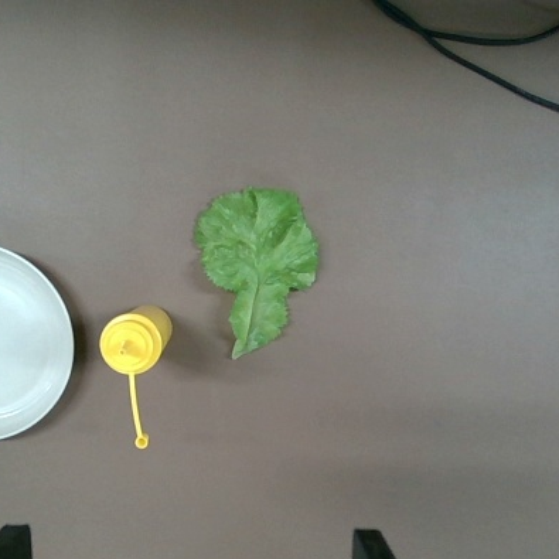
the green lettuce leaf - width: 4.3 in.
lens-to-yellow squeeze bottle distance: 16.1 in.
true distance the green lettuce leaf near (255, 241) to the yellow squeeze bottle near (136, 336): 7.2 in.
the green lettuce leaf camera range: 21.1 in.
